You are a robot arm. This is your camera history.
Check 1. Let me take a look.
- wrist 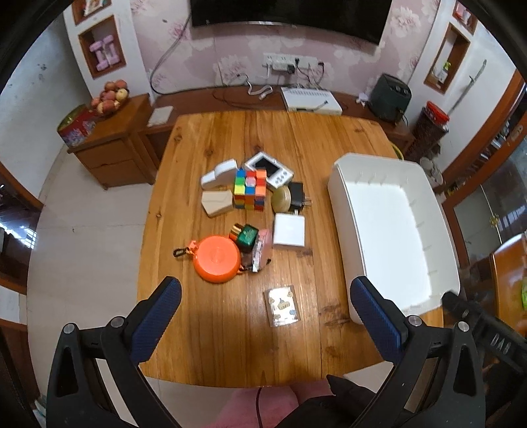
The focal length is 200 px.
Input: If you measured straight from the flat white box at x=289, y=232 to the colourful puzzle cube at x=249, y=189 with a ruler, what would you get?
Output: About 9.8 cm.
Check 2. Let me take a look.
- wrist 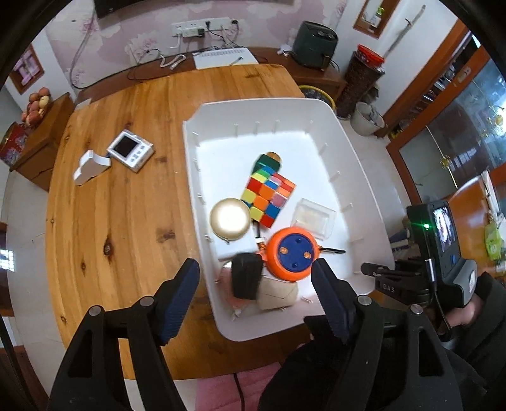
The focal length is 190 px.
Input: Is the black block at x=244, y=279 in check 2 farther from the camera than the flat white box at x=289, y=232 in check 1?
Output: No.
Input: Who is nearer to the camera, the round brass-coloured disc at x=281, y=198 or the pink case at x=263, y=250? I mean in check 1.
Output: The pink case.
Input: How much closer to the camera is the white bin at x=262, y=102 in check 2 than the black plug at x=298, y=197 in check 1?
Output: 9.9 cm.
